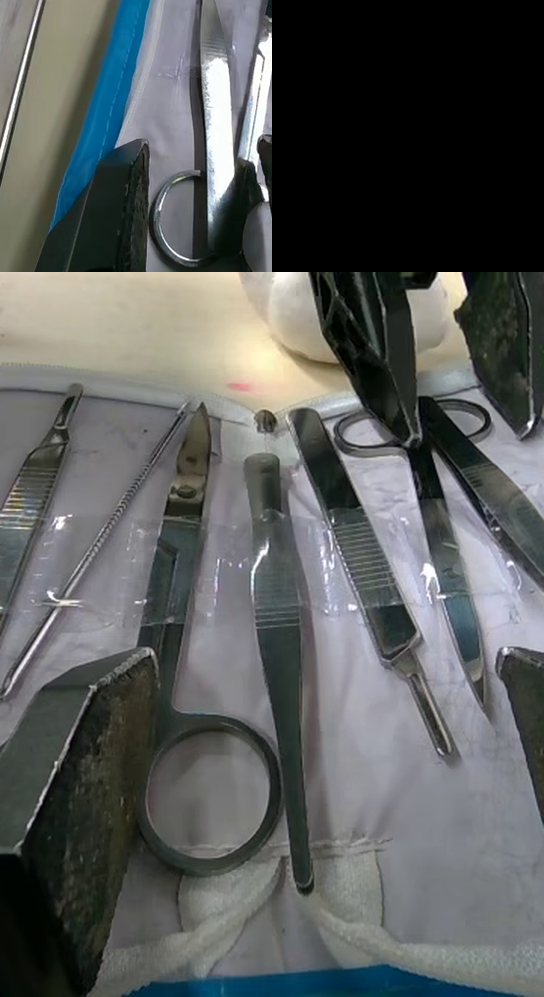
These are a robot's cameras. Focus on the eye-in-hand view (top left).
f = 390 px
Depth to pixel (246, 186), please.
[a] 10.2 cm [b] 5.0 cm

[a]

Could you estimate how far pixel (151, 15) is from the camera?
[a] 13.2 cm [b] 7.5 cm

[a]

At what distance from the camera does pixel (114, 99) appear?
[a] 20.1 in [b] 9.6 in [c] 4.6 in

[c]

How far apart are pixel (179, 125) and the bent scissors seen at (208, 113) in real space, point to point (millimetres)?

10 mm

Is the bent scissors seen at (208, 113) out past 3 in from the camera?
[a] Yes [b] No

[a]

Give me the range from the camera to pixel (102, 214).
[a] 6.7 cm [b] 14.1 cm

[a]

